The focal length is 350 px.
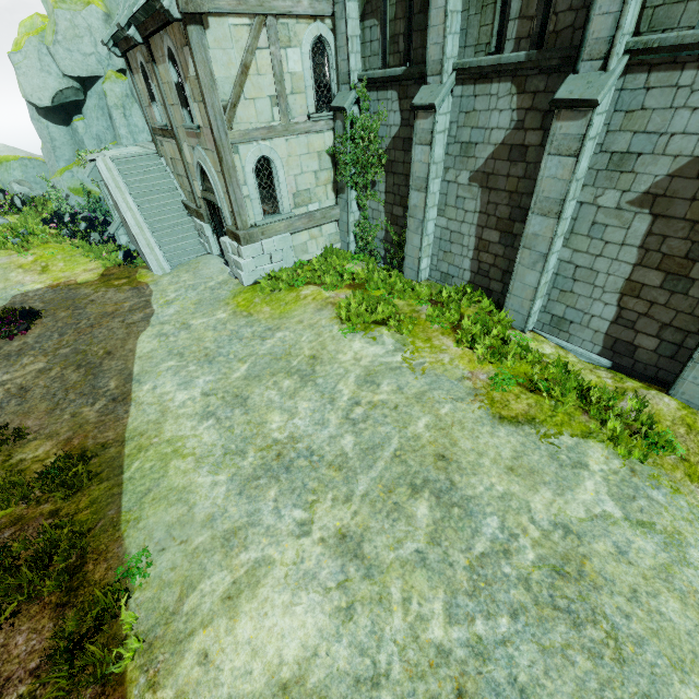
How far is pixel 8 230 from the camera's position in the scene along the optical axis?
17.7 m

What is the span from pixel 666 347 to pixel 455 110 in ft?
23.9

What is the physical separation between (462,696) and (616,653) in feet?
5.81

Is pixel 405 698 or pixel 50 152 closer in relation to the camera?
pixel 405 698

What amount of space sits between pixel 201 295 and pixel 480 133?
9833mm

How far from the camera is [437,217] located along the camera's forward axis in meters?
10.4

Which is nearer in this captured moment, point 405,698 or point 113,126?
point 405,698

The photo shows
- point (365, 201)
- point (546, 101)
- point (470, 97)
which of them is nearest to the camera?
point (546, 101)

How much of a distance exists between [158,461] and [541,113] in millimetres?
10563

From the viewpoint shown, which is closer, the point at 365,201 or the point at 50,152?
the point at 365,201

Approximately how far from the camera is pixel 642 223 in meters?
6.66

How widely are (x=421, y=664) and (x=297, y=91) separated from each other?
13.6m

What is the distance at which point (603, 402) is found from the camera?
249 inches

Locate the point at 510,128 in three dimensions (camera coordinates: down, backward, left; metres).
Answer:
(-5.05, -7.97, -3.67)

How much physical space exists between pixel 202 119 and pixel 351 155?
4643 millimetres

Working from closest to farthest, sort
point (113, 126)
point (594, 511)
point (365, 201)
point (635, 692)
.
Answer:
point (635, 692)
point (594, 511)
point (365, 201)
point (113, 126)

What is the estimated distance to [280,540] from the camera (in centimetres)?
530

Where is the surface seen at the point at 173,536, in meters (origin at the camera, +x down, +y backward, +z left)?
(2.98, -5.56, 2.81)

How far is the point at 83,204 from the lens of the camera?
21.5m

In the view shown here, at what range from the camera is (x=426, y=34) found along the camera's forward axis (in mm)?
8781

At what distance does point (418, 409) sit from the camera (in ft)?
22.7

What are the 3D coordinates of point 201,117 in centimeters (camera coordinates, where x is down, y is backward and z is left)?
(-691, -1040, 440)

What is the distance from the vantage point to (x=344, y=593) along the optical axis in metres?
4.47
